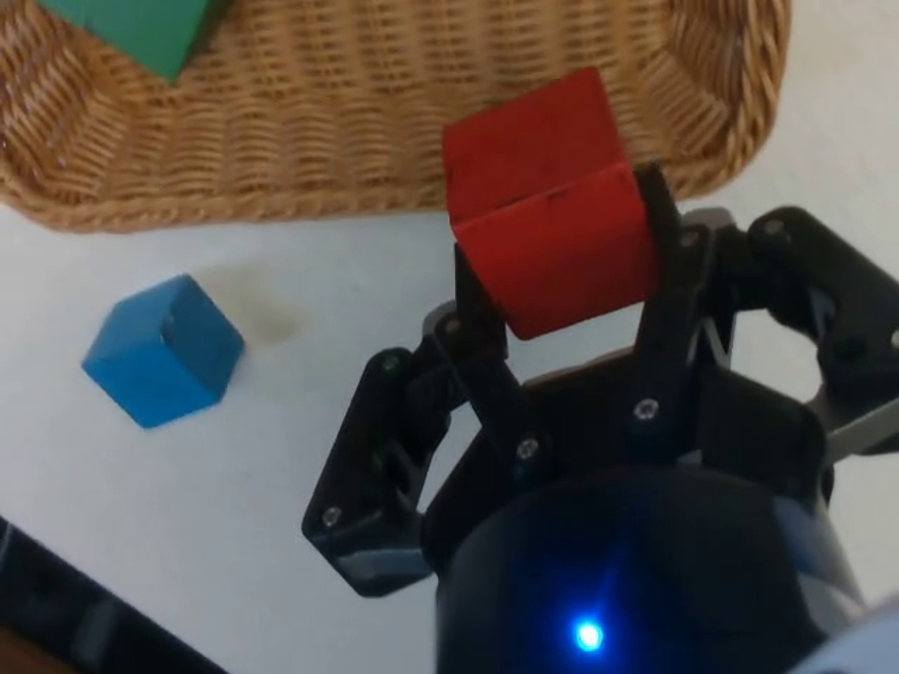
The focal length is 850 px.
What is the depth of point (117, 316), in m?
0.437
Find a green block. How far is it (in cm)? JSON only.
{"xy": [160, 34], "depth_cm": 28.7}
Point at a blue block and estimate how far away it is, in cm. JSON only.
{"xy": [163, 354], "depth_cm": 40.4}
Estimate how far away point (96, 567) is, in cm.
61.0
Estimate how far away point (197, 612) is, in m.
0.643
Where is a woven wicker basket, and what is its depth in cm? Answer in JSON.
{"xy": [313, 111], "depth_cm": 35.0}
